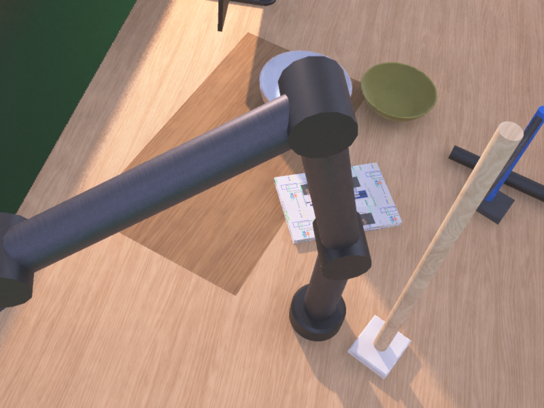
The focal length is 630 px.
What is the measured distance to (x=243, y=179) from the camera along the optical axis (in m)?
1.014

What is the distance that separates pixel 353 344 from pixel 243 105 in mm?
467

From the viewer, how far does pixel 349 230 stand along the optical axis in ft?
2.177

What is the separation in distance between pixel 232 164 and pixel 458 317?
20.94 inches

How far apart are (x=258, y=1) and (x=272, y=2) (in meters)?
0.028

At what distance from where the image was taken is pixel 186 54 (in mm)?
1163

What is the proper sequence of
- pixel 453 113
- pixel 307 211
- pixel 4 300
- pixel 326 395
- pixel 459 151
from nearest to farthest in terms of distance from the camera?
pixel 4 300 → pixel 326 395 → pixel 307 211 → pixel 459 151 → pixel 453 113

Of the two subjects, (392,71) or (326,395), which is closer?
(326,395)

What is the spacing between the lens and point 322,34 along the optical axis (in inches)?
48.44

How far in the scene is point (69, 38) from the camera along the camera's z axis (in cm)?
128.6

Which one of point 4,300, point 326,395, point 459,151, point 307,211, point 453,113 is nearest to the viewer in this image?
point 4,300

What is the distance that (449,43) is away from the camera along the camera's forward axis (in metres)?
1.251

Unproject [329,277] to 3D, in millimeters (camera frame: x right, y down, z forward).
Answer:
(65, 83, 722)

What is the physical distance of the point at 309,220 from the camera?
3.181ft

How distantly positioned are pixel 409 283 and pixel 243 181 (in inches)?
14.94

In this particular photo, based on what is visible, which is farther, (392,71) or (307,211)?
(392,71)

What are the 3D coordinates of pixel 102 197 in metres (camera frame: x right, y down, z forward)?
(-0.140, -0.005, 0.522)

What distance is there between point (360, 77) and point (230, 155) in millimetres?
714

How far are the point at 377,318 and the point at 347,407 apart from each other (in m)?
0.130

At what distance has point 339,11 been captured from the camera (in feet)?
4.179

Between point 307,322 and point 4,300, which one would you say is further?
point 307,322

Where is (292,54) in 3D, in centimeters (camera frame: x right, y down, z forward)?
(3.6, -25.8, 109.8)

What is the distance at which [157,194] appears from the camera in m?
0.520
